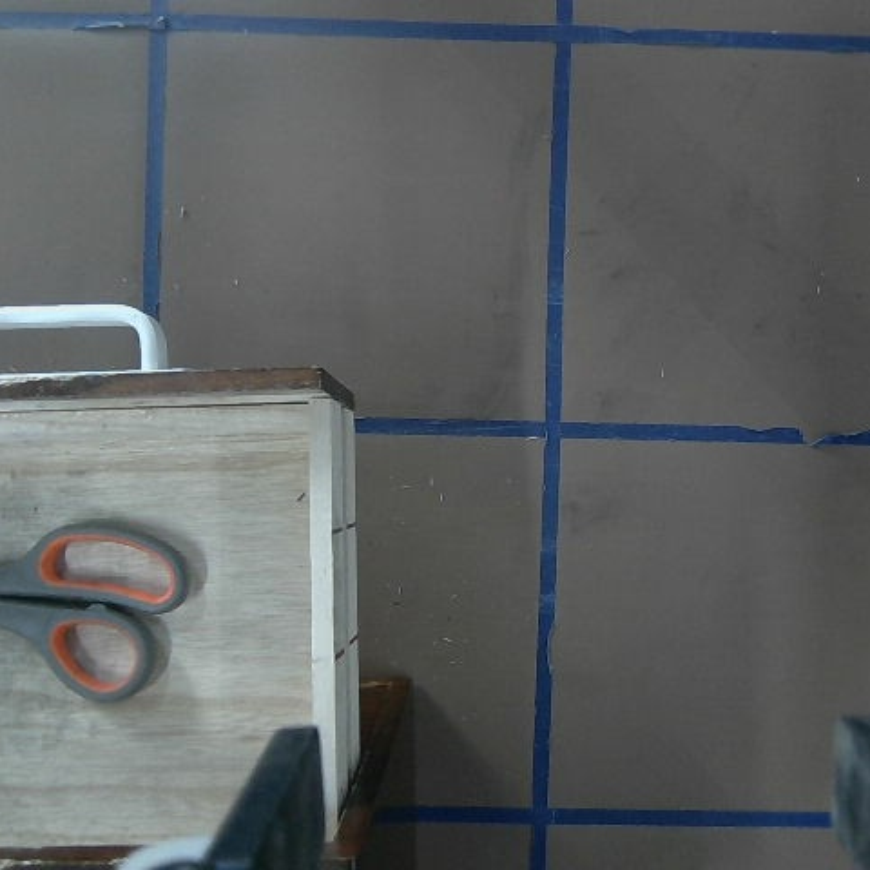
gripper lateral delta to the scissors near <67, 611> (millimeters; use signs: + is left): 212
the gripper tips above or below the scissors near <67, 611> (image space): below
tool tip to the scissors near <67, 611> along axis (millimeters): 212
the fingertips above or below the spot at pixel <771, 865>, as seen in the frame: above
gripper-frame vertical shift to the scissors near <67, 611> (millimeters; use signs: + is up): -43
